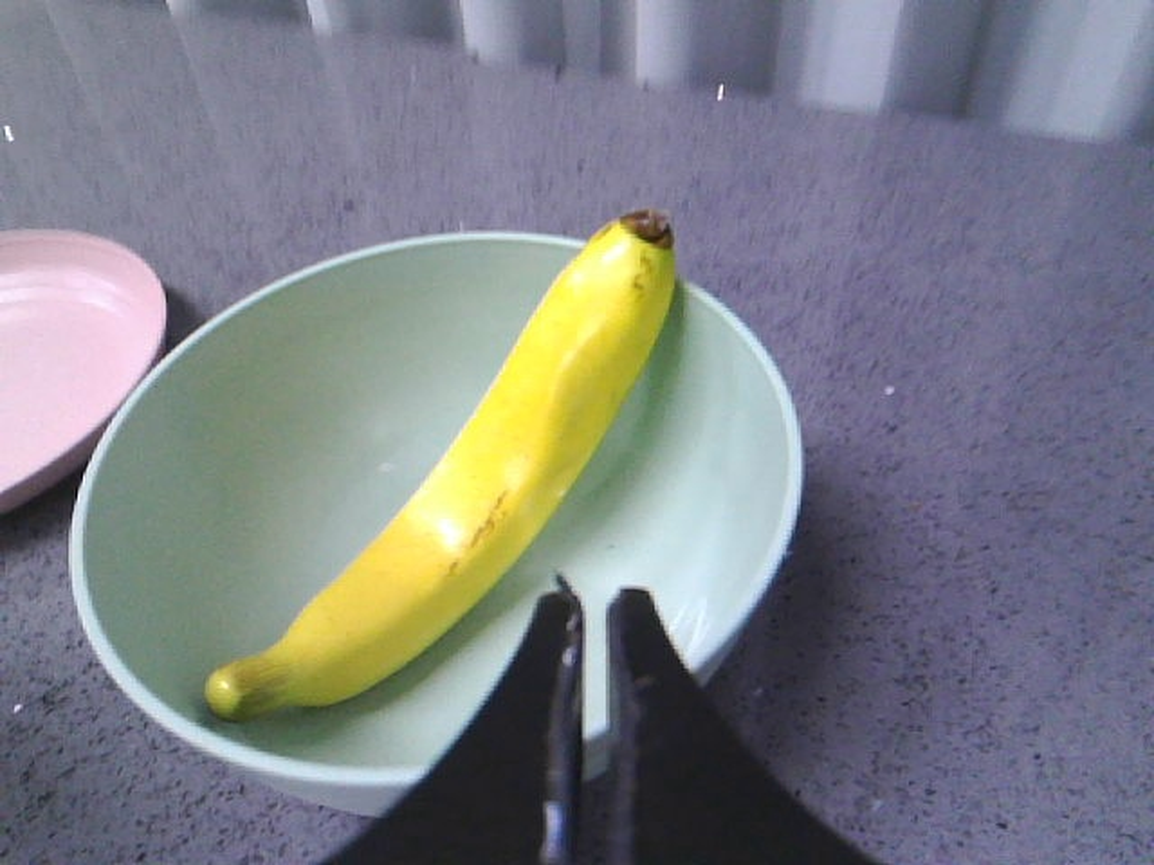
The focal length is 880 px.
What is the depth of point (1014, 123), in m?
0.567
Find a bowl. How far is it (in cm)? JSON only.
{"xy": [265, 449], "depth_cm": 30.6}
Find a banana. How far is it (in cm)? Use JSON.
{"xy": [491, 494], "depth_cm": 28.4}
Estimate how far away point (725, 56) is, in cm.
60.9
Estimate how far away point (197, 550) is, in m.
0.272
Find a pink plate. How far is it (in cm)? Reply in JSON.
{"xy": [82, 301], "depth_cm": 45.6}
